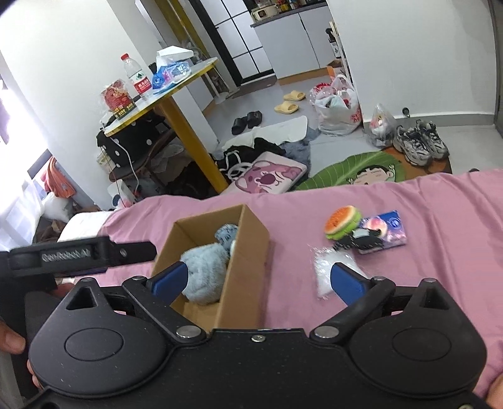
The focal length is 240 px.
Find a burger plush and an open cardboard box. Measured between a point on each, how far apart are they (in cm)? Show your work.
Burger plush: pixel (342, 221), depth ≈ 29.8 cm
Open cardboard box: pixel (248, 251), depth ≈ 29.4 cm
Offset across the image ≈ 13.0 cm
Depth offset = 29.8 - 29.4 = 0.4 cm
Straight-line distance = √(offset across the image² + depth offset²) = √(13.0² + 0.4²) = 13.0 cm
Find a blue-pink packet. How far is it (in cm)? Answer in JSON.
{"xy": [385, 229], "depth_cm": 27.8}
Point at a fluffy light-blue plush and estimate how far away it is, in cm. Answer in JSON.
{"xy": [204, 270], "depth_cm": 30.5}
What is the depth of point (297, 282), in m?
0.305
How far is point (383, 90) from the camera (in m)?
0.944
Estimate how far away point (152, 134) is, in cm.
120.9
